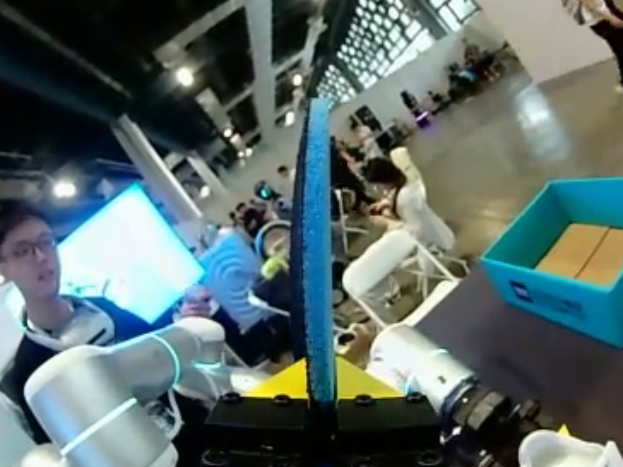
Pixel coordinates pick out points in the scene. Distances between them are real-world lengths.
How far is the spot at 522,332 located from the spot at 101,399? 744 mm or so.
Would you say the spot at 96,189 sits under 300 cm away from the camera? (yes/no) no
